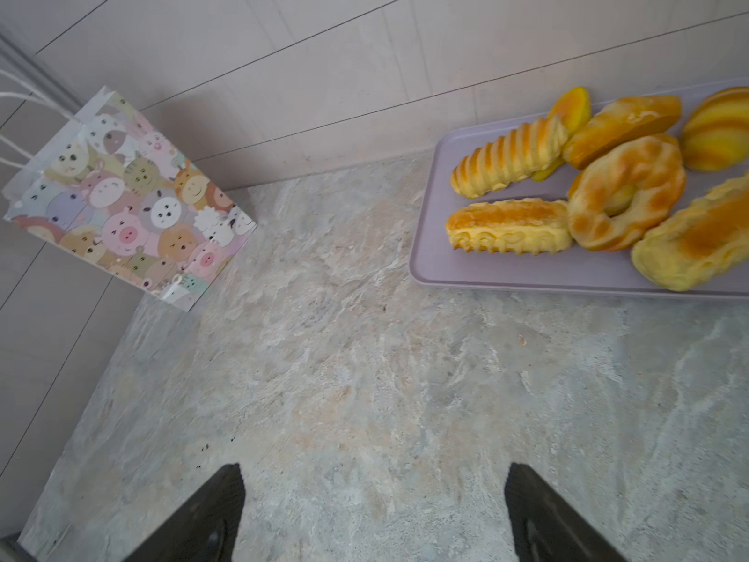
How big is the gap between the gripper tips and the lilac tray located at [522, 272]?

35.4 centimetres

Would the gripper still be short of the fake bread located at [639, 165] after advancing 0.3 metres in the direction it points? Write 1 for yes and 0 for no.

0

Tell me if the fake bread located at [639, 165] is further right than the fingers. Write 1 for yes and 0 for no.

1

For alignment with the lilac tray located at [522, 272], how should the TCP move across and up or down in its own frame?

18.8 centimetres to the right, 5.4 centimetres down

